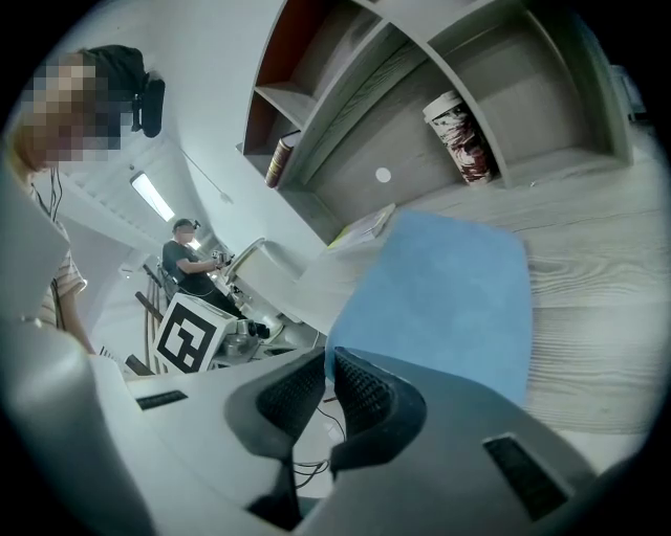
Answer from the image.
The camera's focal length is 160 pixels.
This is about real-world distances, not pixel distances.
[INFO] line length pixel [247, 270] to pixel [311, 216]: 2.7 feet
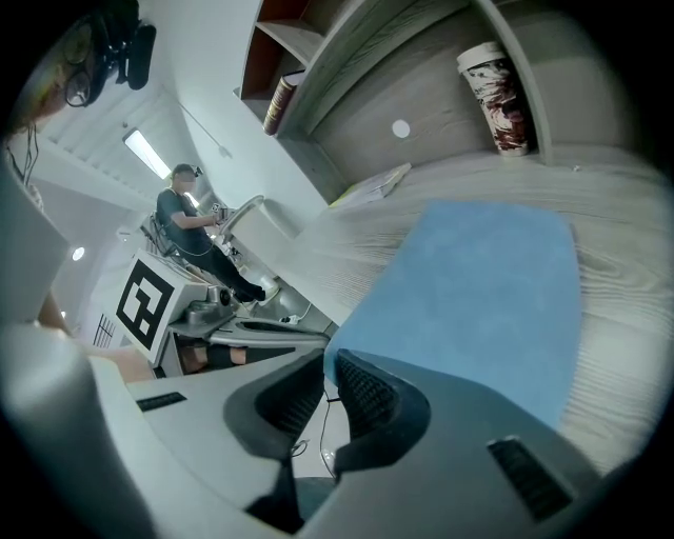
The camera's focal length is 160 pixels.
[INFO] line length pixel [228, 350] to pixel [256, 215]: 4.0 feet
